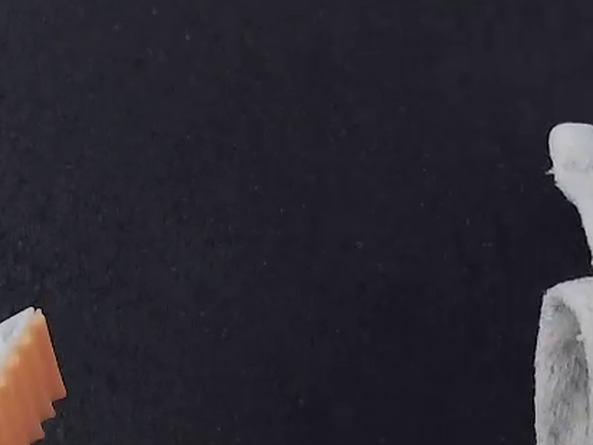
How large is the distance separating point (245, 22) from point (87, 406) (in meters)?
0.099

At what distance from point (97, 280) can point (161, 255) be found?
16 millimetres

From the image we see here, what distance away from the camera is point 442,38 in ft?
0.627

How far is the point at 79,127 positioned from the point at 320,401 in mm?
84

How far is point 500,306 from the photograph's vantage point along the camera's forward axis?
0.172m

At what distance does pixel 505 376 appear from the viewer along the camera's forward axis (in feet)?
0.548

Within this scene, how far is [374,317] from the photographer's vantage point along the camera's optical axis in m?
0.170

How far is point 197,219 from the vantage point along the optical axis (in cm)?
17.6

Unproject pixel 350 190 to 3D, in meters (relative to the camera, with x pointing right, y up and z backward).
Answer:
(0.012, 0.007, -0.179)

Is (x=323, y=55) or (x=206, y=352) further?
(x=323, y=55)

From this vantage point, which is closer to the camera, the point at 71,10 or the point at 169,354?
the point at 169,354

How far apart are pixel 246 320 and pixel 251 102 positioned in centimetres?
5.1

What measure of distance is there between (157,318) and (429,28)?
9.7 cm

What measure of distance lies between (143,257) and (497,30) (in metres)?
0.104

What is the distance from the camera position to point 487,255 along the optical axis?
175 millimetres

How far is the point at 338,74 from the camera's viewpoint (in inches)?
7.38

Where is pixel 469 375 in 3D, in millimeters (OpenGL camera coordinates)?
(37, -33, -167)

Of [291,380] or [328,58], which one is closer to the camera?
[291,380]

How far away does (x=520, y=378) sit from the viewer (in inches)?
6.57

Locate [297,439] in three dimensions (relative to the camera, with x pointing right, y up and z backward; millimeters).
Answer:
(0, -46, -162)

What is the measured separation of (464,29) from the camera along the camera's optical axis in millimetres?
192
